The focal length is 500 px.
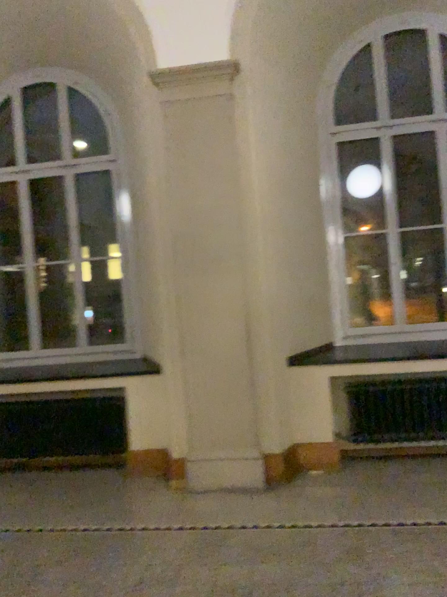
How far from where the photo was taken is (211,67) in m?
3.90

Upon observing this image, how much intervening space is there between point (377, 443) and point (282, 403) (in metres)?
0.94

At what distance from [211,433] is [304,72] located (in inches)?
139

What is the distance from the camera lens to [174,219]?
13.0 ft

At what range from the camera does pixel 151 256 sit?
410 cm

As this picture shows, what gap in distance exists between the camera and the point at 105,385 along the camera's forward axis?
14.7 ft

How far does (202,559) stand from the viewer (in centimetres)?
282

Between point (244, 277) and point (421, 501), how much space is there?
78.4 inches

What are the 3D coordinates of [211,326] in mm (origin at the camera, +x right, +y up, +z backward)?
(-83, -269, -3893)

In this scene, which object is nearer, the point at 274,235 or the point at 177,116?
the point at 177,116

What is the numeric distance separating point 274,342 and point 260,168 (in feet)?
4.74

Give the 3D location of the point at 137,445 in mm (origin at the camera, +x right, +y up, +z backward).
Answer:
(-757, -1363, -4438)

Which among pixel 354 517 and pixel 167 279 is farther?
pixel 167 279

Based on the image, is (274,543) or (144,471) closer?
(274,543)

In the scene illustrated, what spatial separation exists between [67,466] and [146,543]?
1.71m

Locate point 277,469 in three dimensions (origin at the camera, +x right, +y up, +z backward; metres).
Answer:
(0.43, -1.38, -3.91)

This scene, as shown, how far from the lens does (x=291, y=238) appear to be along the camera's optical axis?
4574 millimetres

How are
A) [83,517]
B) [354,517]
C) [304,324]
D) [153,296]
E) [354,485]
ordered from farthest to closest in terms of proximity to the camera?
[304,324] → [153,296] → [354,485] → [83,517] → [354,517]

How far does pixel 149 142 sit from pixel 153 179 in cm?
31

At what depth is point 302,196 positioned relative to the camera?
489 cm

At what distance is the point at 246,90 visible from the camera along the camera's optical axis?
159 inches

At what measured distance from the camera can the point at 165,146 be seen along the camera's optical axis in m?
3.96

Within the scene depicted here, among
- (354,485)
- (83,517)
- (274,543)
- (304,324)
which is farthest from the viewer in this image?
(304,324)
